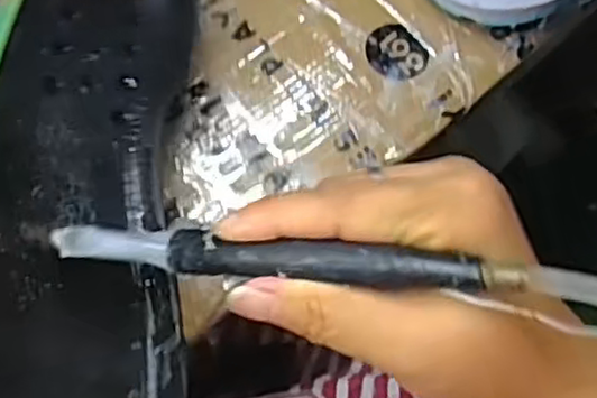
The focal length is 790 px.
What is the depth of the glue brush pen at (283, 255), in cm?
24.2
